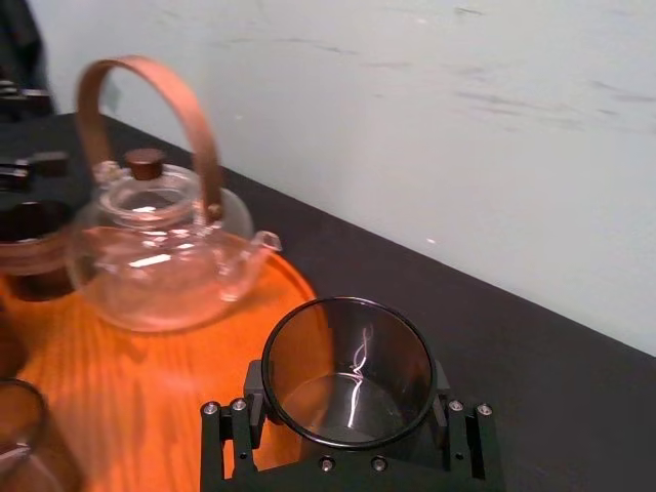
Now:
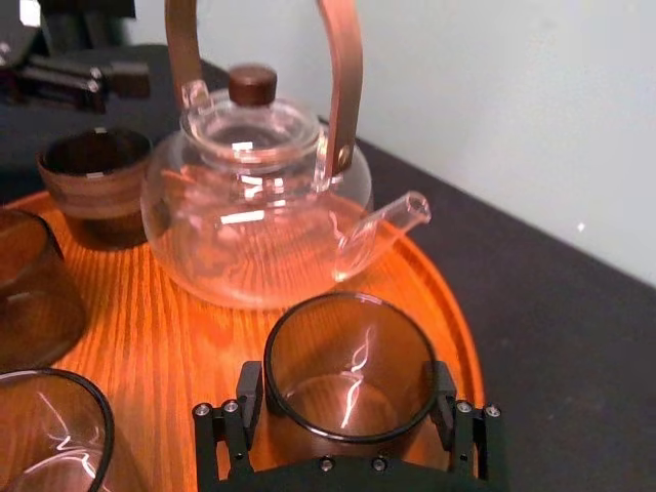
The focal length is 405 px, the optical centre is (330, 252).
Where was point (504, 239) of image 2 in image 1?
[373, 255]
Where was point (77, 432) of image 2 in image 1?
[25, 433]
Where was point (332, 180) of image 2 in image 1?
[214, 227]
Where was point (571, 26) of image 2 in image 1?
[391, 97]
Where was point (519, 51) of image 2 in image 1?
[363, 114]
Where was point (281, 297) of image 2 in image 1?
[188, 319]
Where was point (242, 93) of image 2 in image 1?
[139, 170]
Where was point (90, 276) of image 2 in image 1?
[28, 321]
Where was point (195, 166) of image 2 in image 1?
[109, 227]
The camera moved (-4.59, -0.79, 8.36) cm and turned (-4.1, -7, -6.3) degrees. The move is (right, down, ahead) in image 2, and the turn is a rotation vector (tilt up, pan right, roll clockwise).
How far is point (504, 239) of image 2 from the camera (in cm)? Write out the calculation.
Same point in image 1: (373, 255)
Lens distortion: small
Without the rotation = (373, 255) rotated by (4.1, 7, 6.3) degrees = (425, 233)
Disparity in x = 425 - 504 = -79 px
Pixels from centre = 425 - 330 = 95 px
Depth = (focal length · move right - pixels from centre · move ahead) / disparity = (405 · (-4.59) - 95 · 8.36) / (-79) = (-1858.95 - 794.2) / (-79) = -2653.15 / (-79) = 33.6 cm
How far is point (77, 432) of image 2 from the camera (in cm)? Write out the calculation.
Same point in image 1: (25, 433)
Lens distortion: small
Without the rotation = (25, 433) rotated by (4.1, 7, 6.3) degrees = (88, 359)
Disparity in y = 359 - 432 = -73 px
Pixels from centre = 359 - 252 = 107 px
Depth = (focal length · move down - pixels from centre · move ahead) / disparity = (405 · (-0.79) - 107 · 8.36) / (-73) = (-319.95 - 894.52) / (-73) = -1214.47 / (-73) = 16.6 cm
